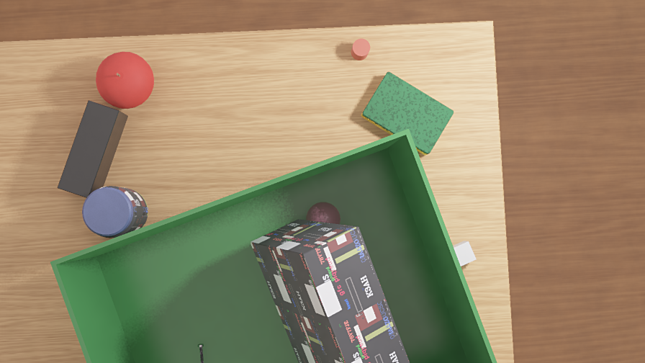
**I'd like the distance from the camera to the spot at column 335, row 296.**
Estimated at 79.7 cm.

**I'd like the distance from the camera to the cube @ column 464, row 253.**
Estimated at 97.7 cm.

**I'd like the distance from the camera to the sponge @ column 407, row 111.**
Estimated at 98.2 cm.

